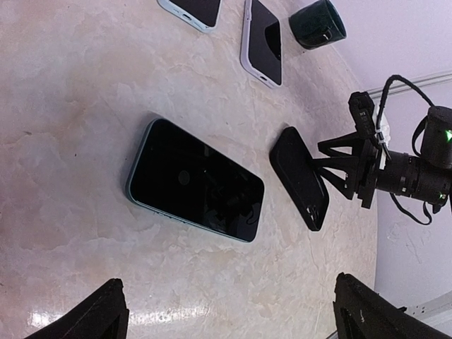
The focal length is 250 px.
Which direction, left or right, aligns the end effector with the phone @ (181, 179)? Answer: Should be left.
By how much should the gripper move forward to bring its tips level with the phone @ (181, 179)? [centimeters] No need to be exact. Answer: Estimated 11 cm.
